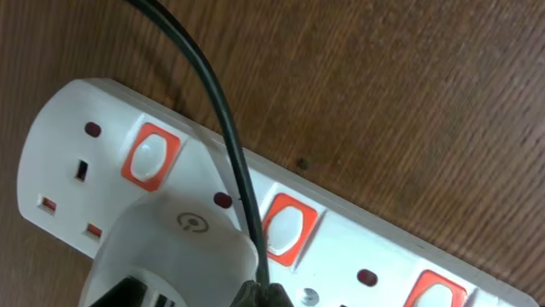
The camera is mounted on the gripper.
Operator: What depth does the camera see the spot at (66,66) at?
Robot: 0.161 m
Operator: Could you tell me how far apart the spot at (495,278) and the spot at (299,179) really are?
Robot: 0.080 m
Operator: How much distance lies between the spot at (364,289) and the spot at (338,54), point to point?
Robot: 0.085 m
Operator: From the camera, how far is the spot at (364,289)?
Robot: 0.122 m
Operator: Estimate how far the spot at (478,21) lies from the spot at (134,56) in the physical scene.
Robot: 0.130 m
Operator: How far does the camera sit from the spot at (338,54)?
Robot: 0.133 m
